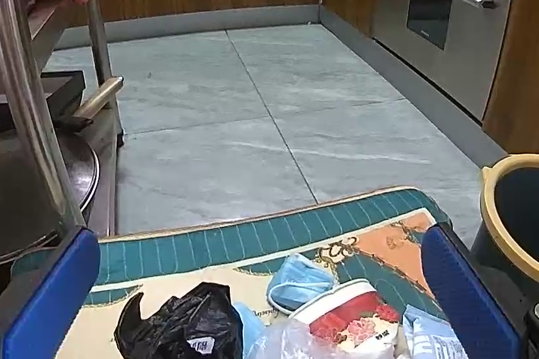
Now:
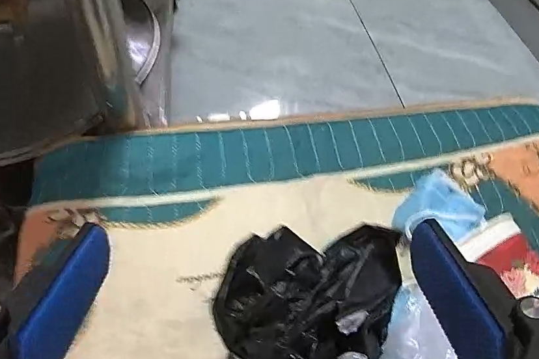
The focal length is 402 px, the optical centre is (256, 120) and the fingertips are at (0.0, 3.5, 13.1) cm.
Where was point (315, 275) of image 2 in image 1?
[171, 312]
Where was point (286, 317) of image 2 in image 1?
[152, 334]
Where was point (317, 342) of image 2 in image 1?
out of view
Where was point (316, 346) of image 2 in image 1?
out of view
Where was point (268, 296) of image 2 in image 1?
[144, 324]
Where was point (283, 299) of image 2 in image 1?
[152, 325]
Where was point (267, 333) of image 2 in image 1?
[141, 344]
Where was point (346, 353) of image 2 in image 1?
out of view
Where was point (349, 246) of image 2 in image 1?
[195, 296]
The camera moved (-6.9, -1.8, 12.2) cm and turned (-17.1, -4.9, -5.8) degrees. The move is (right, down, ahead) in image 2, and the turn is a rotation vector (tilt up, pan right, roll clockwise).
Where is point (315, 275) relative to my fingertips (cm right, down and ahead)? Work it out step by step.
Same point in image 1: (171, 312)
Lens distortion: too large to triangulate
Depth by eye ~ 15.8 cm
Right of the camera ~ 2.5 cm
Down from the camera ~ 6.5 cm
From the fingertips = (right, down, depth) - fingertips = (2.5, 6.5, 15.8) - (0.0, 3.5, 13.1) = (2.5, 3.0, 2.7) cm
Would closing now pinch that exact spot? no
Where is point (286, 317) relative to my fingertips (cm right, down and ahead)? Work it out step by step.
Same point in image 1: (152, 334)
Lens distortion: too large to triangulate
Depth by eye ~ 14.7 cm
Right of the camera ~ 1.2 cm
Down from the camera ~ 7.9 cm
From the fingertips = (right, down, depth) - fingertips = (1.2, 7.9, 14.7) - (0.0, 3.5, 13.1) = (1.2, 4.4, 1.6) cm
Would closing now pinch that exact spot? no
